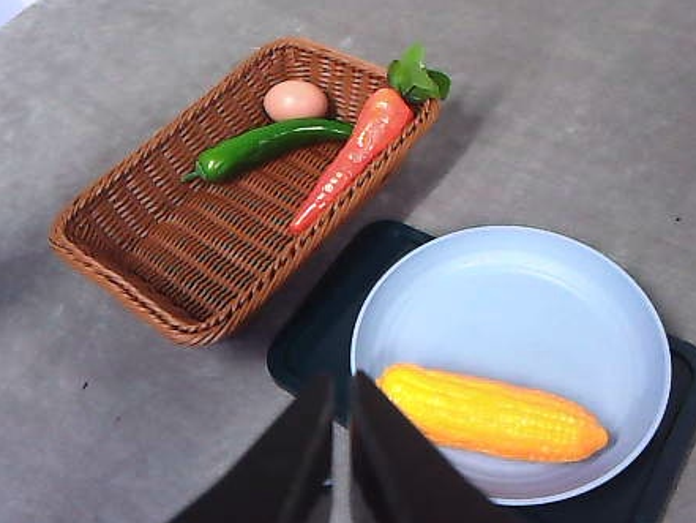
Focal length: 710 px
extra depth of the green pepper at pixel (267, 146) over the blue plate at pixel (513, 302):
0.10 meters.
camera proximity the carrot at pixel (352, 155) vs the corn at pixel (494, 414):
The corn.
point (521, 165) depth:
0.60 meters.
